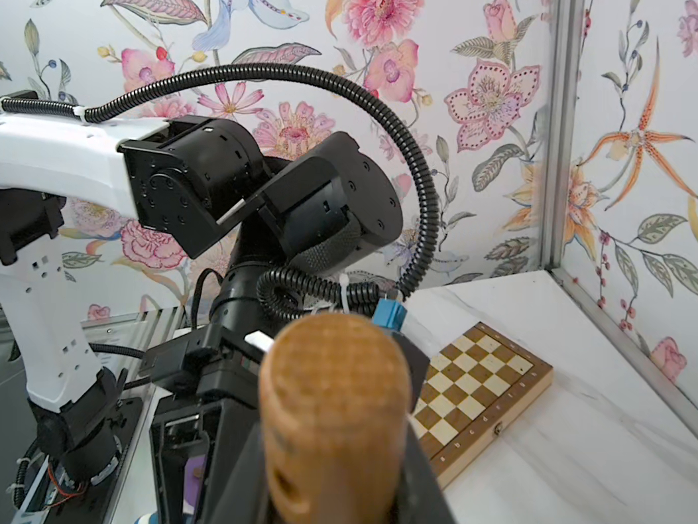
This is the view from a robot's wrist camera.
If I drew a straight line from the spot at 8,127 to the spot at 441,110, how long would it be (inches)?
approx. 25.1 in
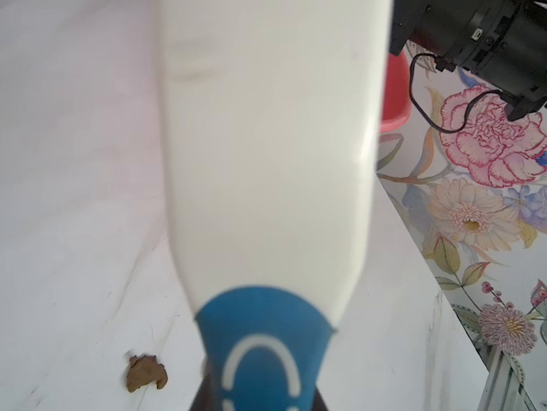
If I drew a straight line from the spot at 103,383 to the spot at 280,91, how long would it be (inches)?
approx. 11.6 in
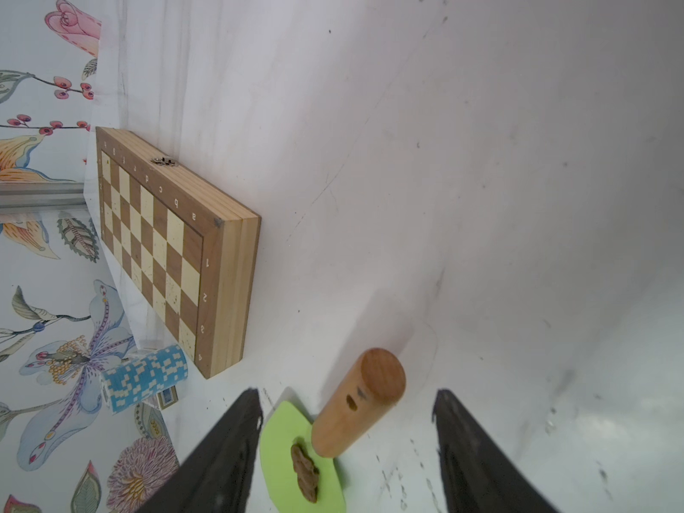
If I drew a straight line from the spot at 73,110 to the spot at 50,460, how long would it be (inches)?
approx. 17.3 in
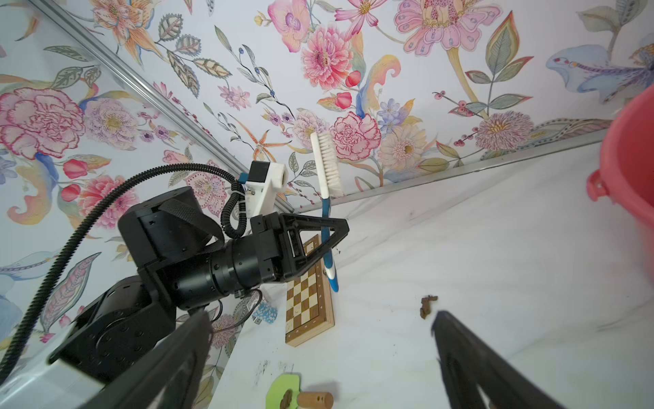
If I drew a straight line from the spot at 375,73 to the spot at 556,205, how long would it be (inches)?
approx. 14.5 in
